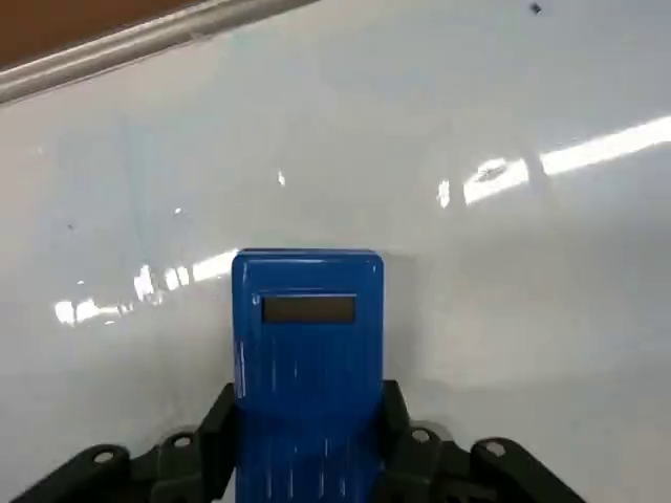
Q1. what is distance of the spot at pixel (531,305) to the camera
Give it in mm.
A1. 158 mm

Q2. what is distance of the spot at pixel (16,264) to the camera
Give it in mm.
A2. 192 mm

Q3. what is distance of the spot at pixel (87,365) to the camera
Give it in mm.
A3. 185 mm

